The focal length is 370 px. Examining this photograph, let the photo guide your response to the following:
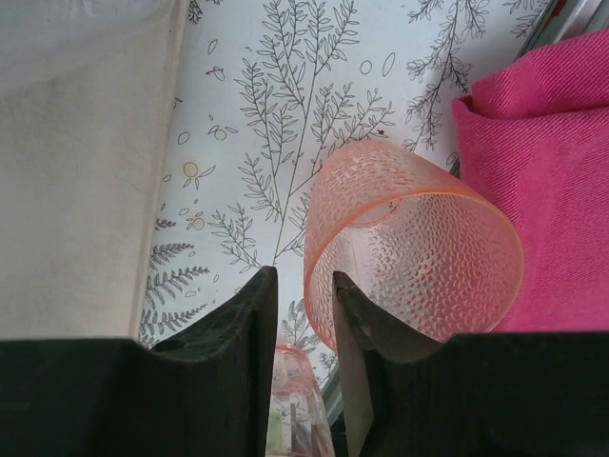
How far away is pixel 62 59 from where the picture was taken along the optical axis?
0.568ft

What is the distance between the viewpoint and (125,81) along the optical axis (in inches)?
7.04

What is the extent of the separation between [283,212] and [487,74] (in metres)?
0.130

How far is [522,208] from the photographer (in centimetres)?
16.7

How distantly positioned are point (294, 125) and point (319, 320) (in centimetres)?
10.6

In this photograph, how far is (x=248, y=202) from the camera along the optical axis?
21.7cm

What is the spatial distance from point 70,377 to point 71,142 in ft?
0.647

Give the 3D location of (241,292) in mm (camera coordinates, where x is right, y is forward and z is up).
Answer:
(-18, 113, -19)

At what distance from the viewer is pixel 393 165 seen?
14.2cm

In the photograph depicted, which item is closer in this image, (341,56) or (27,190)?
(341,56)

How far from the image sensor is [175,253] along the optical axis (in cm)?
23.2

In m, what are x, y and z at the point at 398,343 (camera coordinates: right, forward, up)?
(0.020, 0.075, -0.023)

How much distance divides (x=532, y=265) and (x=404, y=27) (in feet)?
0.432

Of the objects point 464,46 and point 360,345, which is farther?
point 464,46

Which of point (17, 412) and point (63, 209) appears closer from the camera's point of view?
point (17, 412)

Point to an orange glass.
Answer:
[409, 257]

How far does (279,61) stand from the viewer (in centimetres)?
18.1

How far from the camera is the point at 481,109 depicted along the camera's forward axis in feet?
0.540
